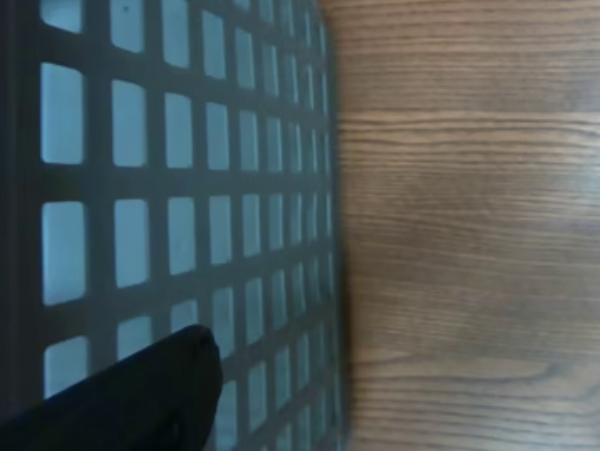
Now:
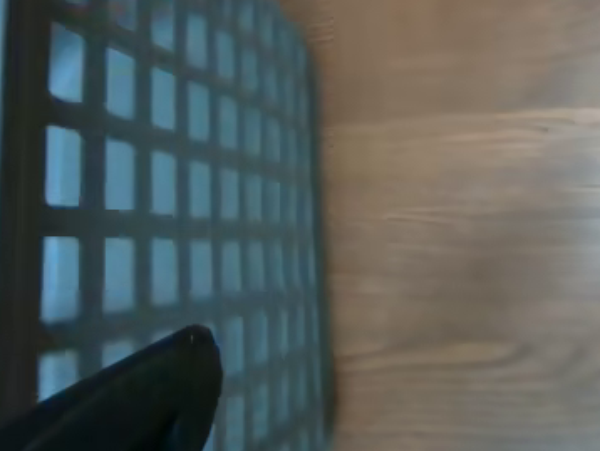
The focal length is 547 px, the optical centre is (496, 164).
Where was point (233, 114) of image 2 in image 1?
[254, 123]
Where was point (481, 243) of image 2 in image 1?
[514, 254]
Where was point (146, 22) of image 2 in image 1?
[158, 30]
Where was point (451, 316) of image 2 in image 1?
[477, 328]
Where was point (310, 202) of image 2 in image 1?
[329, 200]
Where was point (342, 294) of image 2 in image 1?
[359, 296]
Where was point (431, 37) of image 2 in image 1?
[468, 19]
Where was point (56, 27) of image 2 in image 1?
[49, 63]
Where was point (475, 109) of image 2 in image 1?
[514, 106]
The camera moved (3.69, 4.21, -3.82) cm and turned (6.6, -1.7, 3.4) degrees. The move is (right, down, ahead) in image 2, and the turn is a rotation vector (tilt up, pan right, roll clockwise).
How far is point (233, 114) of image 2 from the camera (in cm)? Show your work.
Match in image 1: (254, 123)
Lens distortion: small
Corrected for the turn = (254, 123) rotated by (-6.6, 1.7, -3.4) degrees = (273, 200)
Shift in y = 200 − 114 = 86 px
Pixels from centre = 200 − 164 = 36 px
Depth = (focal length × move down − pixels from centre × move ahead) ÷ shift = (547 × 4.21 − 36 × (-3.82)) ÷ 86 = (2302.87 − (-137.52)) ÷ 86 = 2440.39 ÷ 86 = 28.4 cm
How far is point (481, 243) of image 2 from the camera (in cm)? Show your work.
Match in image 1: (514, 254)
Lens distortion: small
Corrected for the turn = (514, 254) rotated by (-6.6, 1.7, -3.4) degrees = (538, 319)
Shift in y = 319 − 243 = 76 px
Pixels from centre = 319 − 164 = 155 px
Depth = (focal length × move down − pixels from centre × move ahead) ÷ shift = (547 × 4.21 − 155 × (-3.82)) ÷ 76 = (2302.87 − (-592.1)) ÷ 76 = 2894.97 ÷ 76 = 38.1 cm
